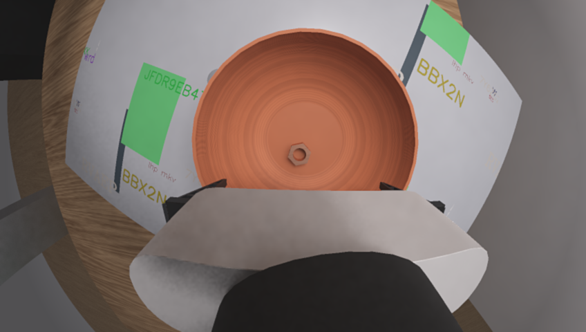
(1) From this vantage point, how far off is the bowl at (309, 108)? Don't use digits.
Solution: twenty centimetres
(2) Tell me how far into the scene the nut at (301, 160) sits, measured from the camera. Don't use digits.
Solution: twenty centimetres
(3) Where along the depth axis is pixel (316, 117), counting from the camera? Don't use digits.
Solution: twenty centimetres
